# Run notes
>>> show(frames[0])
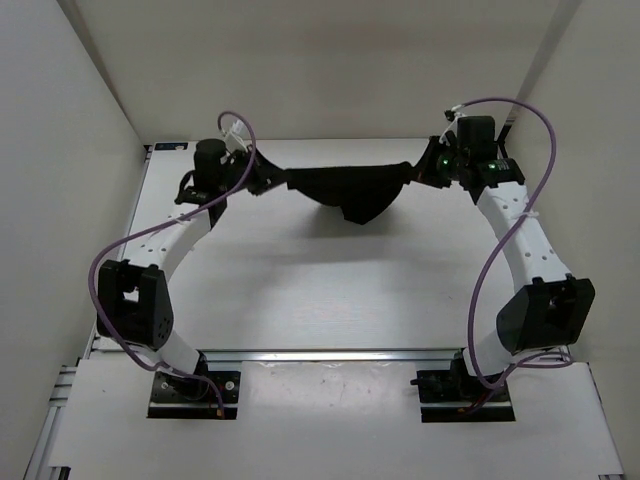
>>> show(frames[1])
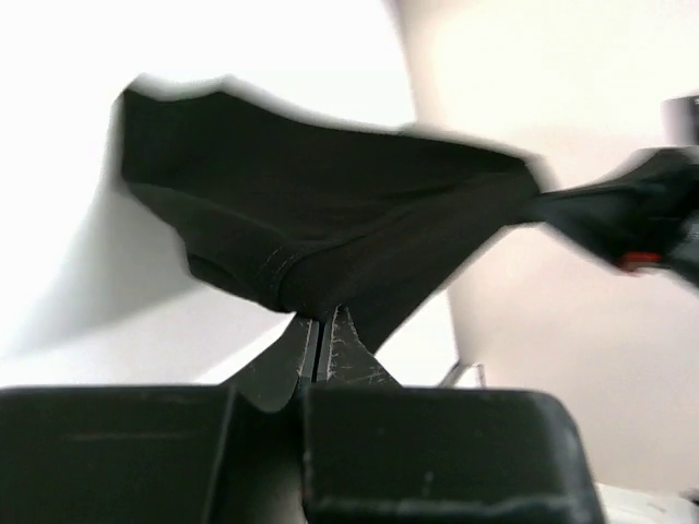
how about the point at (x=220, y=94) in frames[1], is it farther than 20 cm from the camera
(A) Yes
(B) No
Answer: A
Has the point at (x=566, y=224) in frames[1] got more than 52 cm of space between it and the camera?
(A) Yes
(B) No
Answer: B
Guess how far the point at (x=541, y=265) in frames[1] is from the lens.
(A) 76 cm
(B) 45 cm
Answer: A
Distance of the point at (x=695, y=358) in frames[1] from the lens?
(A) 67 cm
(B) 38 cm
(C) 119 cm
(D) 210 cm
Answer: A
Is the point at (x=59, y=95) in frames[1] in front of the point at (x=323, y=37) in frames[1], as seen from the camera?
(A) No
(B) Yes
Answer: B
